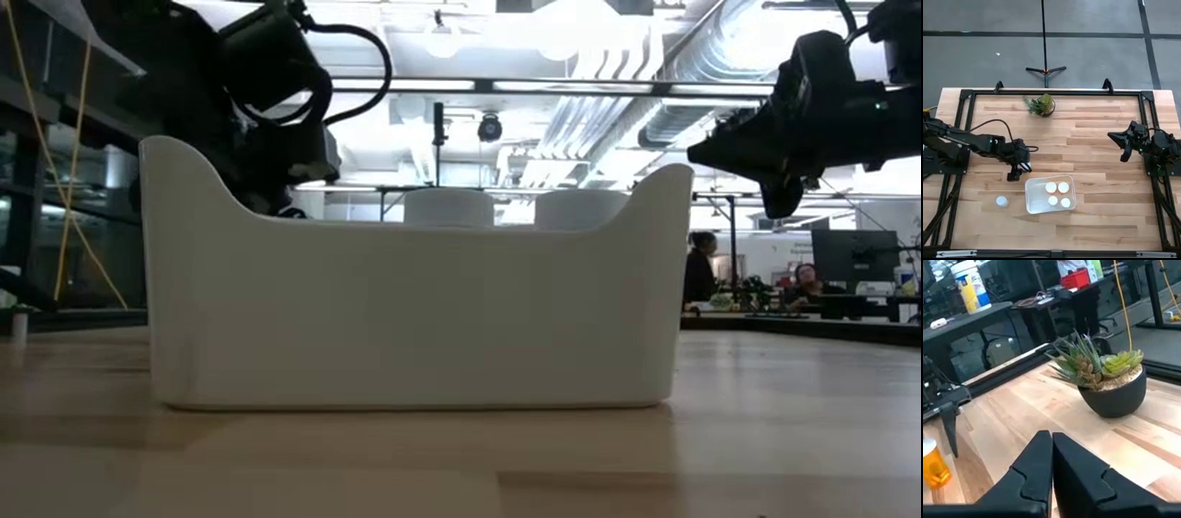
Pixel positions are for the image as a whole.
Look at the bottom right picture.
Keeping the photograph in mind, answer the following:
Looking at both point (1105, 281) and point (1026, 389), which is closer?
point (1026, 389)

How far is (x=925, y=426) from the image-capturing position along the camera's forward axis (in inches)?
26.25

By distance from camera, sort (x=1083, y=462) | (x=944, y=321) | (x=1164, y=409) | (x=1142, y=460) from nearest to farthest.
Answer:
(x=1083, y=462), (x=1142, y=460), (x=1164, y=409), (x=944, y=321)

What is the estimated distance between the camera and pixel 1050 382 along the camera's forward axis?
657 millimetres

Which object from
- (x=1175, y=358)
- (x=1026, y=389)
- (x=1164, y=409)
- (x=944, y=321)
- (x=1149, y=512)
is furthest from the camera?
(x=1175, y=358)

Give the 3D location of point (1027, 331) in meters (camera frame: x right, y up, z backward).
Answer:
(-0.285, 0.660, -3.342)

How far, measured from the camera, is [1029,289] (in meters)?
3.42

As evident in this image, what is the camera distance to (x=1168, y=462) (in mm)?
329

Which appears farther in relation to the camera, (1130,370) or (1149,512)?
(1130,370)

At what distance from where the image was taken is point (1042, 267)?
10.859 feet

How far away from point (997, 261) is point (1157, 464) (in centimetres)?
339.2

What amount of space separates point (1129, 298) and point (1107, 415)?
374.2cm

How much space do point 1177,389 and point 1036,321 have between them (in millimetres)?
2452

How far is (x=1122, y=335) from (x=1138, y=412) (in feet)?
10.73

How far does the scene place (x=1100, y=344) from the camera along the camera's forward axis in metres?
0.72

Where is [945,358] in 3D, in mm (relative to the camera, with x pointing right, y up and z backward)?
(-451, 129, -1192)

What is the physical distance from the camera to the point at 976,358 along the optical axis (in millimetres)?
3314

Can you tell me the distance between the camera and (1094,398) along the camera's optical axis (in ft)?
1.39

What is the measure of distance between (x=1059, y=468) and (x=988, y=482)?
1.122ft

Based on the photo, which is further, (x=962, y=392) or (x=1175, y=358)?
(x=1175, y=358)

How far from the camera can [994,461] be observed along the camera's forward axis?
44.1 cm

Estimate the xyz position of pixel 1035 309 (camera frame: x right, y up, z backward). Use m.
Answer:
(-0.153, 0.691, -2.521)

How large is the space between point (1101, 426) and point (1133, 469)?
10.8cm
